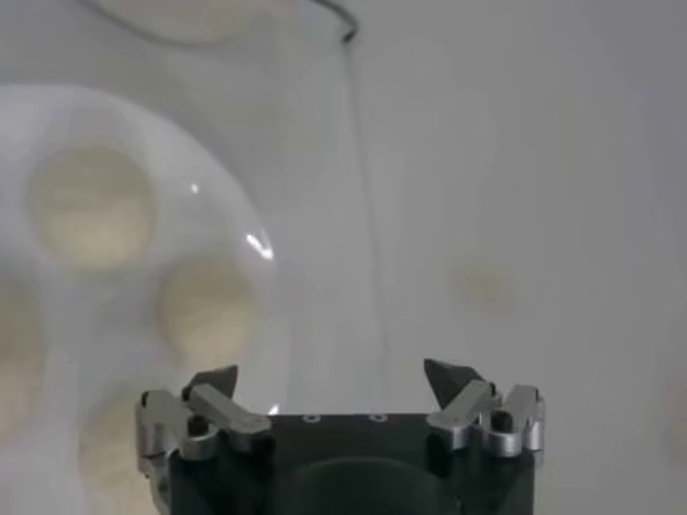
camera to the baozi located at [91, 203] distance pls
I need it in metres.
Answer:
0.301 m
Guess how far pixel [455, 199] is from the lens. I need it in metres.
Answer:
0.559 m
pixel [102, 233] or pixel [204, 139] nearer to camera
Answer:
pixel [102, 233]
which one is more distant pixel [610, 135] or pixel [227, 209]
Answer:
pixel [610, 135]
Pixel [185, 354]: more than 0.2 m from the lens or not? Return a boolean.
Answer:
true
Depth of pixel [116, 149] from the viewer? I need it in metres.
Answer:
0.315 m
